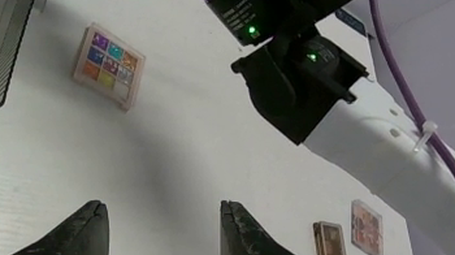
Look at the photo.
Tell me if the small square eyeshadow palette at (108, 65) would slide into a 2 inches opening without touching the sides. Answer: nope
